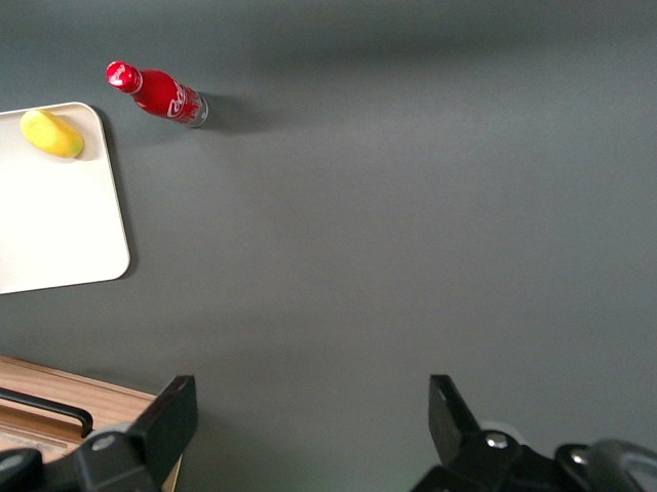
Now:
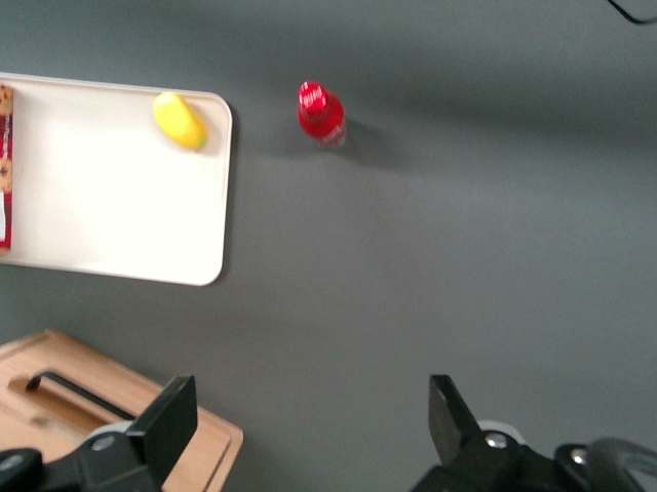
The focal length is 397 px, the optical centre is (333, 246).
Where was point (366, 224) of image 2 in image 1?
[249, 187]
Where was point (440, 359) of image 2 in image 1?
[351, 296]
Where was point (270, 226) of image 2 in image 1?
[163, 210]
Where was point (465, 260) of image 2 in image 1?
[348, 199]
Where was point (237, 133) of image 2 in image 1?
[110, 132]
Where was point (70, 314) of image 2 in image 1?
[5, 336]
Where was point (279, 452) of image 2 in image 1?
[229, 417]
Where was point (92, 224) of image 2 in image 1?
[3, 248]
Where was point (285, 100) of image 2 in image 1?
hidden
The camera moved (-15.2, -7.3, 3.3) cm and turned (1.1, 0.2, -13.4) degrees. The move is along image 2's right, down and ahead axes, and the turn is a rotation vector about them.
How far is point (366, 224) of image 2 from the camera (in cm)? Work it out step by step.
Same point in image 1: (249, 187)
Lens distortion: small
Without the rotation = (249, 187) rotated by (-1.1, -0.2, 13.4) degrees = (263, 177)
Disparity in x = 263 - 366 = -103 px
Pixels from centre = 263 - 333 = -70 px
Depth = (focal length * move right - pixels from centre * move ahead) / disparity = (397 * (-15.2) - (-70) * 3.3) / (-103) = (-6034.4 - (-231)) / (-103) = -5803.4 / (-103) = 56.3 cm
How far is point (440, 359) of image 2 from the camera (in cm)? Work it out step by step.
Same point in image 1: (351, 296)
Lens distortion: small
Without the rotation = (351, 296) rotated by (-1.1, -0.2, 13.4) degrees = (337, 306)
Disparity in x = 337 - 440 = -103 px
Pixels from centre = 337 - 333 = 4 px
Depth = (focal length * move right - pixels from centre * move ahead) / disparity = (397 * (-15.2) - 4 * 3.3) / (-103) = (-6034.4 - 13.2) / (-103) = -6047.6 / (-103) = 58.7 cm
